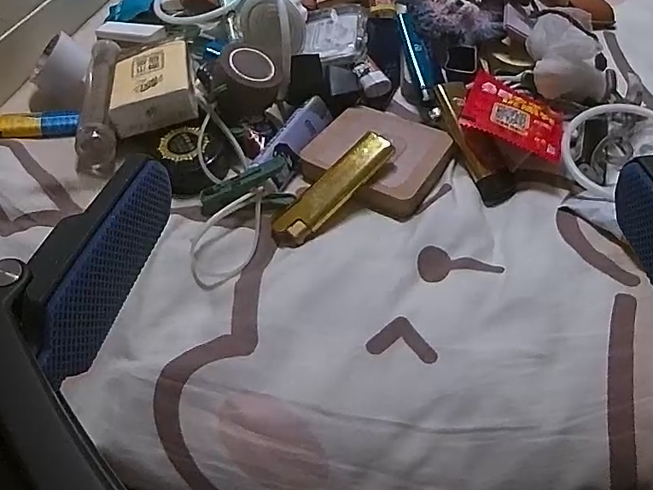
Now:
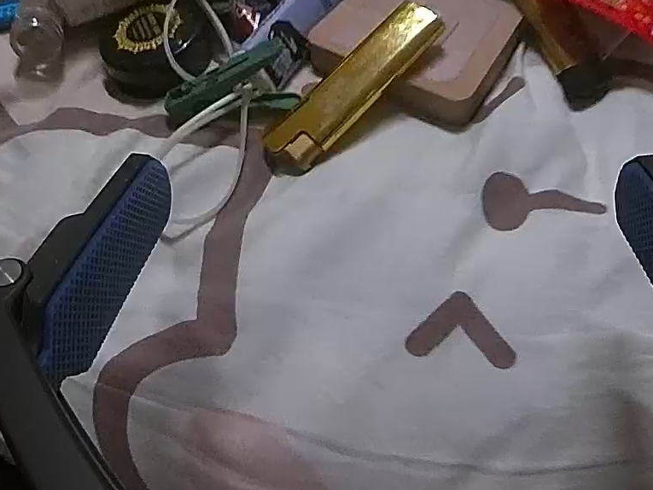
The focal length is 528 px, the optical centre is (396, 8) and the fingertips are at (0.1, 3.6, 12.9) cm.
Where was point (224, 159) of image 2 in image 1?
[244, 235]
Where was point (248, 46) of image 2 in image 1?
[259, 161]
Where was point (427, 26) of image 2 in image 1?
[383, 150]
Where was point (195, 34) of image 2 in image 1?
[219, 151]
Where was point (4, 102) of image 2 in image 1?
[69, 191]
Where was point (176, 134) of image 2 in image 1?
[210, 220]
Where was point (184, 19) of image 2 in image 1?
[211, 139]
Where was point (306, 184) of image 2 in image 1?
[301, 253]
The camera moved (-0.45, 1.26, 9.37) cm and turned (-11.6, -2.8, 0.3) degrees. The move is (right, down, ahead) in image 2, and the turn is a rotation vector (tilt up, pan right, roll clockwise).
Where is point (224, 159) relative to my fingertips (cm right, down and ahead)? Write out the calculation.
Same point in image 1: (244, 235)
Lens distortion: too large to triangulate
Depth ≈ 17.2 cm
Right of the camera ≈ -6.0 cm
Down from the camera ≈ 5.3 cm
Offset = (right, down, depth) − fingertips = (-6.0, 5.3, 17.2) − (0.1, 3.6, 12.9) = (-6.1, 1.7, 4.3) cm
Between the fingers? no
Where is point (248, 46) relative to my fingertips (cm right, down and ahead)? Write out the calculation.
Same point in image 1: (259, 161)
Lens distortion: too large to triangulate
Depth ≈ 19.5 cm
Right of the camera ≈ -5.6 cm
Down from the camera ≈ 1.5 cm
Offset = (right, down, depth) − fingertips = (-5.6, 1.5, 19.5) − (0.1, 3.6, 12.9) = (-5.7, -2.1, 6.6) cm
Between the fingers? no
